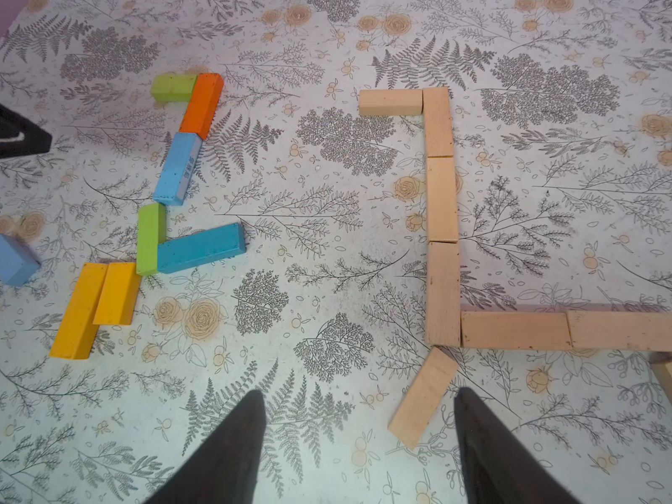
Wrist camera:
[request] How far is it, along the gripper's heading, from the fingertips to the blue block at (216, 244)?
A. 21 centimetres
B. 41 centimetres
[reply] A. 21 centimetres
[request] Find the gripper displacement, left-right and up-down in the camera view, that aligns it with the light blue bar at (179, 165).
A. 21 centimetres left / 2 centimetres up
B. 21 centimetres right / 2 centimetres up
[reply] A. 21 centimetres left / 2 centimetres up
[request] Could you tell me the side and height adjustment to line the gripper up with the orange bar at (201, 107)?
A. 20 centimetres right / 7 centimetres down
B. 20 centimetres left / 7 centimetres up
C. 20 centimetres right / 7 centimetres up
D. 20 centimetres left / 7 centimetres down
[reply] B. 20 centimetres left / 7 centimetres up
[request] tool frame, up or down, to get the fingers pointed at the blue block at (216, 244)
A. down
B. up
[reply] A. down
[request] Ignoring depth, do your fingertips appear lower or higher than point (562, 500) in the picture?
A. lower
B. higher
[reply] B. higher
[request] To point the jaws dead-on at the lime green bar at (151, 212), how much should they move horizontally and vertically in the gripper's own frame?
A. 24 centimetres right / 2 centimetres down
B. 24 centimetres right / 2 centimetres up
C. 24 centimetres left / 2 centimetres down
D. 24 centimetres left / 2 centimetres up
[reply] C. 24 centimetres left / 2 centimetres down
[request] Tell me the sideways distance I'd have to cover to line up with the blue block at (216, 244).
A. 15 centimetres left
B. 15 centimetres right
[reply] A. 15 centimetres left
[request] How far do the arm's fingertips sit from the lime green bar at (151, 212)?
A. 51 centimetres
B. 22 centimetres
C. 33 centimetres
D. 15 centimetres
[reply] C. 33 centimetres
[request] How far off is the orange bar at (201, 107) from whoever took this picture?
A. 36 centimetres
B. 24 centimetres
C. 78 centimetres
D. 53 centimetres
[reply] A. 36 centimetres
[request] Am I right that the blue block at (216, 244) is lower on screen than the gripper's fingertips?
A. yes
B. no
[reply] B. no
